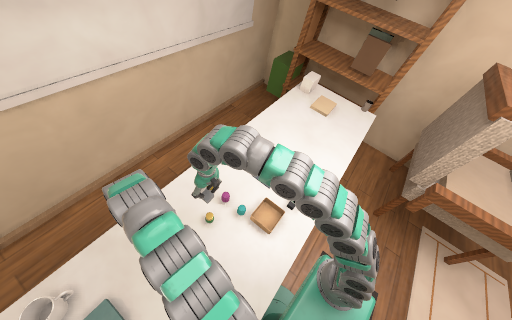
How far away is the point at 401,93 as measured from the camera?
2.162m

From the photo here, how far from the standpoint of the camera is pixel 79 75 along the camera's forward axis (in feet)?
3.867

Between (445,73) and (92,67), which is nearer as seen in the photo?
(92,67)

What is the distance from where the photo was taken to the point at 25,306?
65.3 cm

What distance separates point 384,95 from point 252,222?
67.35 inches

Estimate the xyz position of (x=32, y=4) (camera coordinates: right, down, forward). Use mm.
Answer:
(-995, -692, 893)

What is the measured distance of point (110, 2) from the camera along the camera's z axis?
3.625 ft

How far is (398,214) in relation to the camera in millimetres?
2133

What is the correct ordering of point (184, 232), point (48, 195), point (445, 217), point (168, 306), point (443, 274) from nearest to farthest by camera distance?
point (168, 306), point (184, 232), point (48, 195), point (445, 217), point (443, 274)

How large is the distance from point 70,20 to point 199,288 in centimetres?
143.1

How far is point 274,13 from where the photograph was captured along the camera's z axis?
2408 mm

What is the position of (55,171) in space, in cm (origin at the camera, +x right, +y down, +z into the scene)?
(-141.6, 8.1, 141.6)

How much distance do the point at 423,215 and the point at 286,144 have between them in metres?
1.918

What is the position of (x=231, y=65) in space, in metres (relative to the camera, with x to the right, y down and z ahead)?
(-0.283, -1.093, 2.320)

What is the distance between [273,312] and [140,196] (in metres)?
1.369

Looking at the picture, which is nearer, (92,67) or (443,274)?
(92,67)

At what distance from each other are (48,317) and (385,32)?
2.717 metres

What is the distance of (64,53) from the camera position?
42.28 inches

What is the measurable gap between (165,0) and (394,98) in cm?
235.0

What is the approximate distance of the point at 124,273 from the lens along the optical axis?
2.697 feet

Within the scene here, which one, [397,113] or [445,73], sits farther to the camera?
[397,113]

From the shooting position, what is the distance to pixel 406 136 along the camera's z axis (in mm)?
2382

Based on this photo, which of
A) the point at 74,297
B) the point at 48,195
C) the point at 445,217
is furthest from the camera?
the point at 445,217
